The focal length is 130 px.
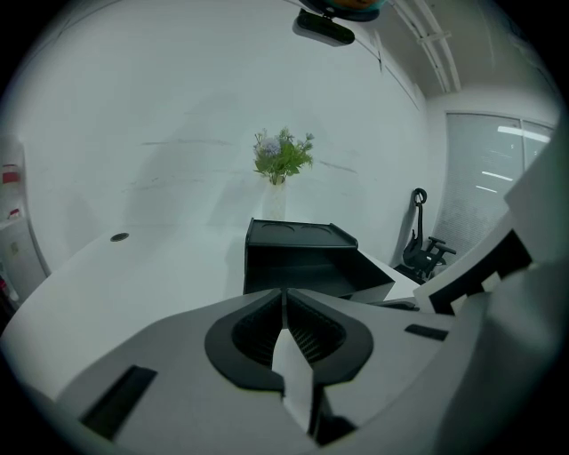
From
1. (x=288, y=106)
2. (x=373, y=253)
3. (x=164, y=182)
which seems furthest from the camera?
(x=373, y=253)

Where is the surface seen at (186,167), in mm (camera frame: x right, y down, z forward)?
(-317, -191, 356)

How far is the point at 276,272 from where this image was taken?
9.55 inches

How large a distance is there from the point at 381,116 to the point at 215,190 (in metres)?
1.07

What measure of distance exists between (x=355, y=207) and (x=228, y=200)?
0.67 m

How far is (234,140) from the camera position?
39.0 centimetres

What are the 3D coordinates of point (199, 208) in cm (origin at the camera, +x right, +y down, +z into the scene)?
(-29.2, -6.3, 41.5)

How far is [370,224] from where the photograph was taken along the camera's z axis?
0.85 metres

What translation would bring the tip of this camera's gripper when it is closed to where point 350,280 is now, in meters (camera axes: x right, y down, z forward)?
(0.119, 0.050, 0.123)

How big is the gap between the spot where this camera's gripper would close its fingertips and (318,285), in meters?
0.13

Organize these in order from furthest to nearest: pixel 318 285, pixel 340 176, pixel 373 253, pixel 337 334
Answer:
pixel 373 253, pixel 340 176, pixel 318 285, pixel 337 334

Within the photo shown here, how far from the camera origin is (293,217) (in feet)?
1.90

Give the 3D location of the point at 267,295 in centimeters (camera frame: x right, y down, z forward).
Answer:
(-1.3, 5.1, 9.3)

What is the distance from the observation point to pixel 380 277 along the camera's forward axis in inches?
7.26

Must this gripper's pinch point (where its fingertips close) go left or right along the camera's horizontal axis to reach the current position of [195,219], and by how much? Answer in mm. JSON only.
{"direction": "left", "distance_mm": 321}

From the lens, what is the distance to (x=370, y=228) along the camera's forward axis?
2.840 feet

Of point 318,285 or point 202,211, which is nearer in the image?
point 318,285

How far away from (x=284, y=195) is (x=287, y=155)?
111mm

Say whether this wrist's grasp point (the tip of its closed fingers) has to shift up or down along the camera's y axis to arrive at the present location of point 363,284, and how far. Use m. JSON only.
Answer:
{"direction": "down", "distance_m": 0.051}

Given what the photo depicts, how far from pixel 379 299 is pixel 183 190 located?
22.24 inches

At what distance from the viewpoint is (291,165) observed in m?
0.31

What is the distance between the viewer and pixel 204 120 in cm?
32.7

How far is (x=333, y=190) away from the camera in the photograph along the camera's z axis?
621 millimetres

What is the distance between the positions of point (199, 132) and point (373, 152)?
2.900ft

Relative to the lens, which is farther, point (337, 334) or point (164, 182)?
point (164, 182)

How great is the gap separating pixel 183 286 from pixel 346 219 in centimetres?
76.0
